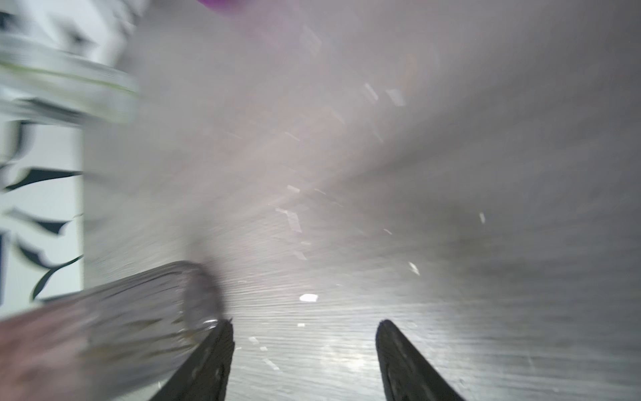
how far is it point 406,203 to point 347,21
[m] Just the number. Answer: 0.138
what is distance of point 356,382 to the camera
[m] Just the number. Answer: 0.152
Point 376,38 or point 528,51: which one is farther away from the camera? Answer: point 376,38
Tell me the distance between point 356,382 and point 376,38. [m] Just the number. Answer: 0.224
quick q: point 515,139 under 0.3 metres from the cam? (Y/N) Answer: Y
Could you figure out which of point 406,203 and point 347,21 is farther away? Answer: point 347,21
